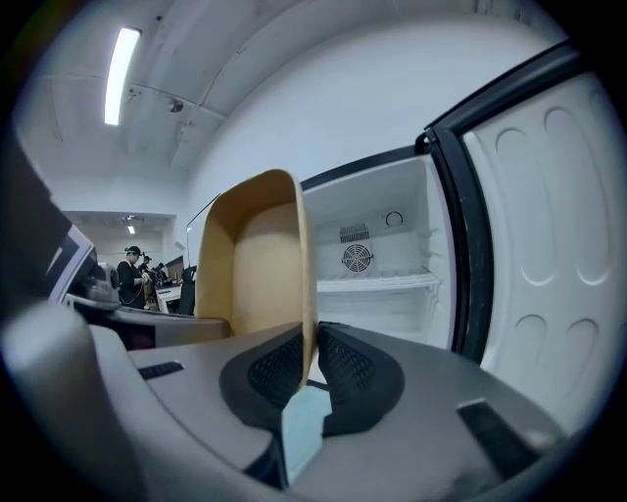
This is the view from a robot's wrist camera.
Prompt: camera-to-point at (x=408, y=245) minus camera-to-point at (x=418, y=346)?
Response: 29.9 cm.

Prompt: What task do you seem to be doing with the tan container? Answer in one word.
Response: Moving

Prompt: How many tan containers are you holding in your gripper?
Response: You are holding one tan container.

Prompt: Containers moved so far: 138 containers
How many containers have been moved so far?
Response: So far, 138 containers have been moved.

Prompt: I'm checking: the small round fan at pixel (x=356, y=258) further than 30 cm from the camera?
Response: Yes.

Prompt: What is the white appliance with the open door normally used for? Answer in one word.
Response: Cooling

